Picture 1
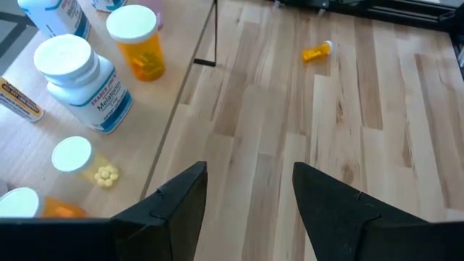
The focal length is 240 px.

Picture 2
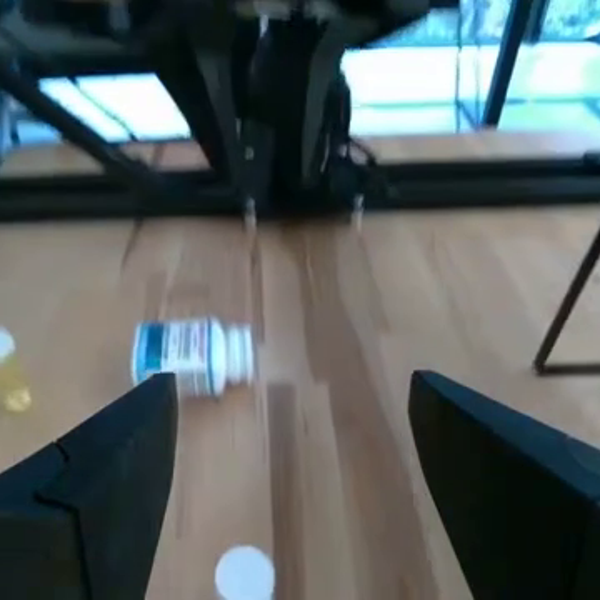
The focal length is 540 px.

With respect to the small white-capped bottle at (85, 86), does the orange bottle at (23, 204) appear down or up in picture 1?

down

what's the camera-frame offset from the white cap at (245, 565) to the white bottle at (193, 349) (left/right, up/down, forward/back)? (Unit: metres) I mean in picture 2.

left: 0.036 m, then up: 0.085 m, then forward: 0.130 m

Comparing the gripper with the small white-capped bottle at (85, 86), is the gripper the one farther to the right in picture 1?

yep

